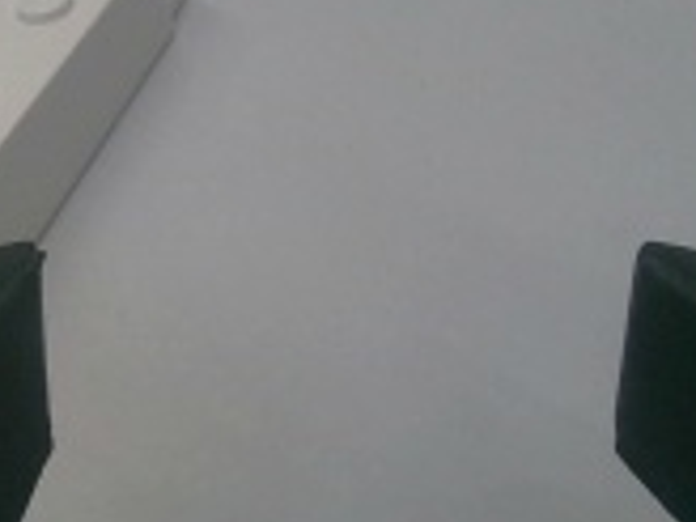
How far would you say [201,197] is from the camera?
0.228 m

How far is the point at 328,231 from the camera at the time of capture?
0.725 ft

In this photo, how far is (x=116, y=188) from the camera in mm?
231

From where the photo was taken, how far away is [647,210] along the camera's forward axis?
0.225 m

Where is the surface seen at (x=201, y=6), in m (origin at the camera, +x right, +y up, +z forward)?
(-0.046, 0.080, 0.284)

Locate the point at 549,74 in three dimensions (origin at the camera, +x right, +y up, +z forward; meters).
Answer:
(0.054, 0.051, 0.260)

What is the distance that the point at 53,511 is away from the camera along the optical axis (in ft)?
0.564

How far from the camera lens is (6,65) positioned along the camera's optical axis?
215 millimetres

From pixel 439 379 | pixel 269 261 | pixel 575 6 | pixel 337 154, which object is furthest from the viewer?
pixel 575 6

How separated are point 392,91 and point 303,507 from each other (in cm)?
12.5

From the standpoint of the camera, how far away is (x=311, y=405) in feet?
0.619

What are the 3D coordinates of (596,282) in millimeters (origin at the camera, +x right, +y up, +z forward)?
(53, -5, 210)

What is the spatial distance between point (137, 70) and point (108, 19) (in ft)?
0.072

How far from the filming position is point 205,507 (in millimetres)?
173

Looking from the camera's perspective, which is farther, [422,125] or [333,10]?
[333,10]

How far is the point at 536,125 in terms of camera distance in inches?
9.67

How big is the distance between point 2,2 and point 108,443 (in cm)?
12.5

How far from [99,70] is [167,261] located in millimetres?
57

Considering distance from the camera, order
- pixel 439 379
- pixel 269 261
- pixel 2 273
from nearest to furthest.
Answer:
pixel 2 273 → pixel 439 379 → pixel 269 261

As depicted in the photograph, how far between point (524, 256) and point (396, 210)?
3.2cm

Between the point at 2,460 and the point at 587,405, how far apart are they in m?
0.135

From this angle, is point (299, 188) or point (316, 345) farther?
point (299, 188)
